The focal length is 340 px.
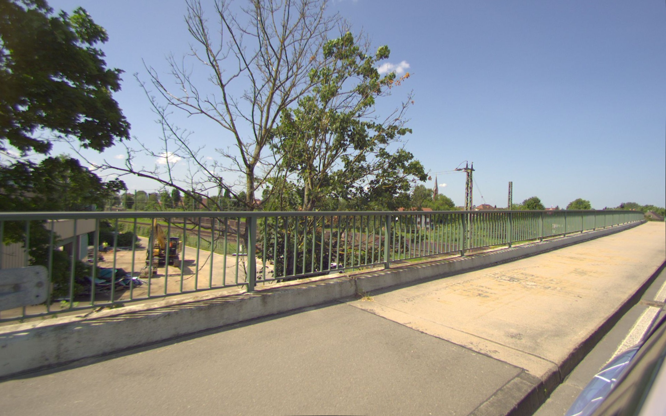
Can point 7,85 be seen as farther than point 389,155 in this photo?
No

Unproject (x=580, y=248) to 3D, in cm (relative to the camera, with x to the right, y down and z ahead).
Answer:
(754, 128, 1031)

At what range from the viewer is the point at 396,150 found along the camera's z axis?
9312 mm

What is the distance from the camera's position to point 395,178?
375 inches

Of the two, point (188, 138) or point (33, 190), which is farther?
point (33, 190)

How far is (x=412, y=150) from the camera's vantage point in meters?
9.18

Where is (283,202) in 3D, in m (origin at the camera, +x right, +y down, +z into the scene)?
(-1.16, -0.03, 8.98)

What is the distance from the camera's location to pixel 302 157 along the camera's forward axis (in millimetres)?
9086

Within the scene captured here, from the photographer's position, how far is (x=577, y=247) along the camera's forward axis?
417 inches

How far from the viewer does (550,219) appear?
35.7 ft

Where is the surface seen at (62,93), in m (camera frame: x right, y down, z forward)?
(-3.96, -1.58, 5.12)

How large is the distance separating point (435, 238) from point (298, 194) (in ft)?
14.8

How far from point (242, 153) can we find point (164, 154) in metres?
1.68

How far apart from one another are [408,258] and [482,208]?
51225 millimetres

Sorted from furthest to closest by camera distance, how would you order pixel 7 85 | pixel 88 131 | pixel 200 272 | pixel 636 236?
pixel 200 272 → pixel 636 236 → pixel 88 131 → pixel 7 85

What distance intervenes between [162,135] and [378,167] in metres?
5.52

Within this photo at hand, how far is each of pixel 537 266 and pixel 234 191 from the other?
6707 millimetres

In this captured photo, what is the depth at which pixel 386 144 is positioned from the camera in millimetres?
10691

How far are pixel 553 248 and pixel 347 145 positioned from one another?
22.4 ft

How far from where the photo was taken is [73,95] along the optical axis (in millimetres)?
5350

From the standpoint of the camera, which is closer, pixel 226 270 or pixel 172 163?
pixel 172 163

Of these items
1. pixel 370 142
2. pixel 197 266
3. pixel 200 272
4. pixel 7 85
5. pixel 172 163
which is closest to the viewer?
pixel 7 85

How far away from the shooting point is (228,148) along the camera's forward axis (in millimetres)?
8082
